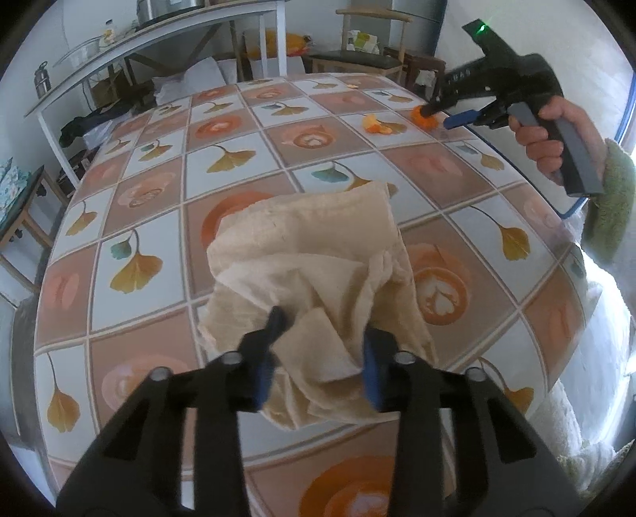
**How far into the scene is the crumpled beige cloth near x=314, y=267, counting from the camera?
Options: 35 cm | 11 cm | 20 cm | 6 cm**
11 cm

**How distant is the crumpled beige cloth near x=314, y=267 from the spot at pixel x=508, y=148?
Options: 92 cm | 168 cm | 304 cm**
168 cm

**distance camera the spot at pixel x=515, y=205
Options: 37 cm | 19 cm**
19 cm

